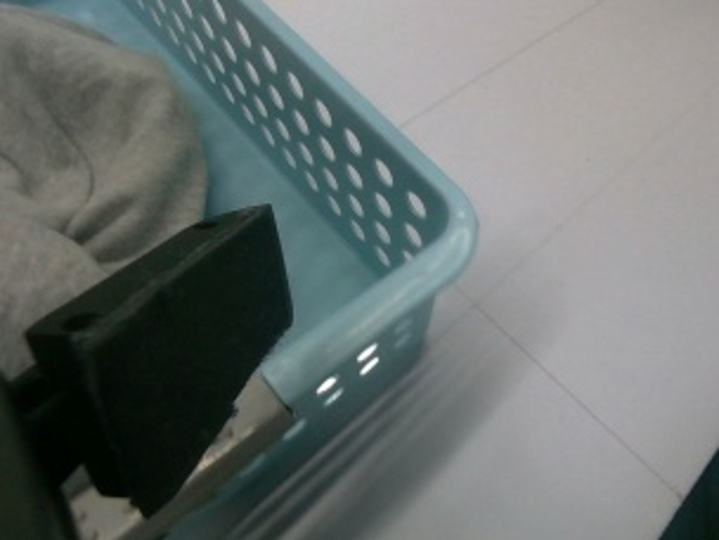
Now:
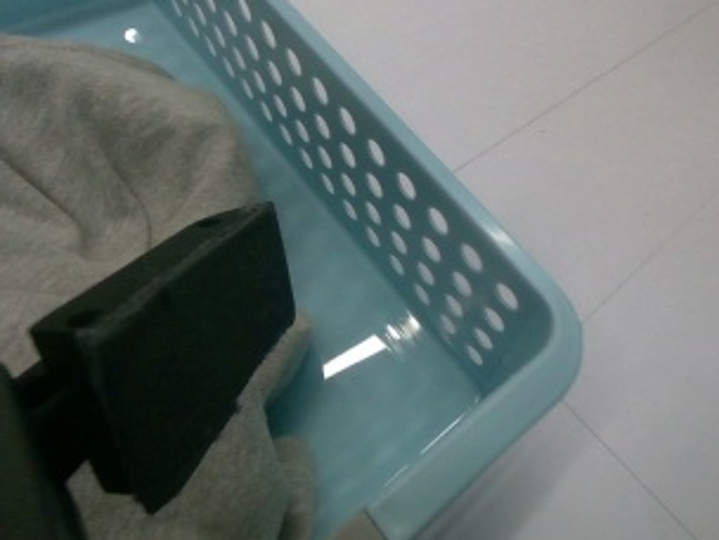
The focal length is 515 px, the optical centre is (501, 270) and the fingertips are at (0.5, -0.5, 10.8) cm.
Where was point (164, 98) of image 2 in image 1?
[100, 53]
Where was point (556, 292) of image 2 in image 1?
[460, 196]
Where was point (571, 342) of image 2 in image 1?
[466, 233]
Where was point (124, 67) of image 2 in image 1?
[62, 28]
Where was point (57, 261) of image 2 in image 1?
[5, 204]
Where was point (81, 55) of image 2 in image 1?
[19, 16]
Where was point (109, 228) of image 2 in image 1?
[53, 177]
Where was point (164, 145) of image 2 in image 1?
[102, 97]
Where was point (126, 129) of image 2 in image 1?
[63, 81]
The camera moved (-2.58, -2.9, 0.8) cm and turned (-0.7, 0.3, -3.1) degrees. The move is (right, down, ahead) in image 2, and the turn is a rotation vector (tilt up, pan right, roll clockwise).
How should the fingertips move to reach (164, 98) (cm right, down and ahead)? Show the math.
Same point in image 1: (100, 53)
Lens distortion: small
With the camera's turn undone = (100, 53) rotated by (0.7, -0.3, 3.1) degrees = (106, 23)
Shift in y = 23 - 98 = -75 px
Pixels from centre = 23 - 270 = -247 px
Depth = (focal length * move down - pixels from centre * move ahead) / shift = (515 * (-2.9) - (-247) * 0.8) / (-75) = (-1493.5 - (-197.6)) / (-75) = -1295.9 / (-75) = 17.3 cm
Right of the camera ≈ -11.5 cm
Down from the camera ≈ -5.8 cm
From the fingertips = (right, down, depth) - fingertips = (-11.5, -5.8, 17.3) - (0.5, -0.5, 10.8) = (-12.0, -5.3, 6.5) cm
Would the fingertips close on that exact spot? no
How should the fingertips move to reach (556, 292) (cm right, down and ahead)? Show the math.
Same point in image 1: (460, 196)
Lens distortion: small
With the camera's turn undone = (460, 196) rotated by (0.7, -0.3, 3.1) degrees = (461, 187)
Shift in y = 187 - 292 = -105 px
Pixels from centre = 187 - 270 = -83 px
Depth = (focal length * move down - pixels from centre * move ahead) / shift = (515 * (-2.9) - (-83) * 0.8) / (-105) = (-1493.5 - (-66.4)) / (-105) = -1427.1 / (-105) = 13.6 cm
Right of the camera = (x - centre x) * depth / focal length = (556 - 501) * 13.6 / 515 = 1.5 cm
Down from the camera = (y - centre y) * depth / focal length = (292 - 270) * 13.6 / 515 = 0.6 cm
From the fingertips = (right, down, depth) - fingertips = (1.5, 0.6, 13.6) - (0.5, -0.5, 10.8) = (1.0, 1.1, 2.8) cm
Would the fingertips close on that exact spot? no
